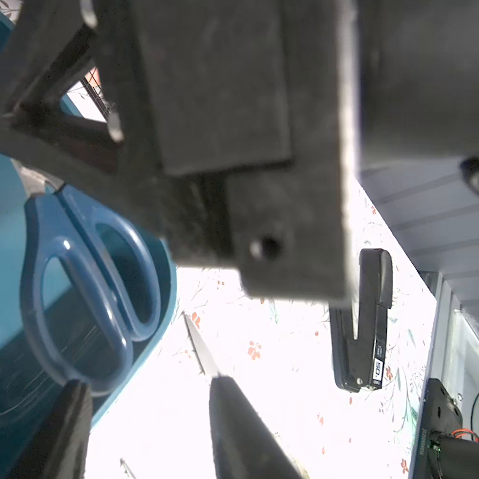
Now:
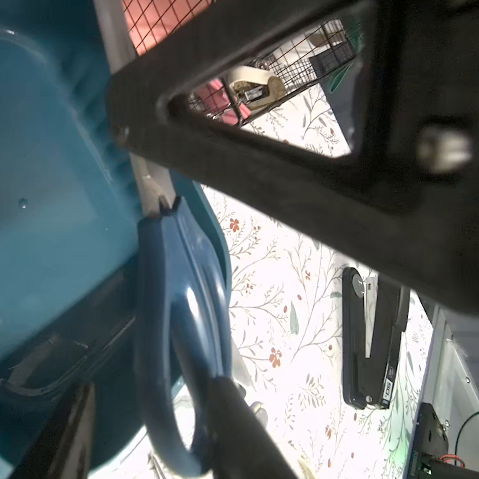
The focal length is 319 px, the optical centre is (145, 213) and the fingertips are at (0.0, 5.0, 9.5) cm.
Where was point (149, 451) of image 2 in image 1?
[119, 458]
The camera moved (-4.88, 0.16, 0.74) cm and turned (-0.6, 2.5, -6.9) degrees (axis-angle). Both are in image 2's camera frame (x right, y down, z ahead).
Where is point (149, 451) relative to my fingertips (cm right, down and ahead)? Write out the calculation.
In image 1: (119, 458)
Lens distortion: small
Without the rotation = (119, 458) rotated by (0.6, -2.5, 6.9) degrees = (76, 449)
Disparity in x = 76 - 149 = -73 px
Pixels from centre = 76 - 145 = -69 px
Depth = (focal length · move right - pixels from centre · move ahead) / disparity = (319 · (-4.88) - (-69) · 0.74) / (-73) = (-1556.72 - (-51.06)) / (-73) = -1505.66 / (-73) = 20.6 cm
Right of the camera ≈ 0.2 cm
Down from the camera ≈ 14.4 cm
From the fingertips = (right, down, depth) - fingertips = (0.2, 14.4, 20.6) - (0.0, 5.0, 9.5) = (0.2, 9.4, 11.1) cm
Between the fingers? no
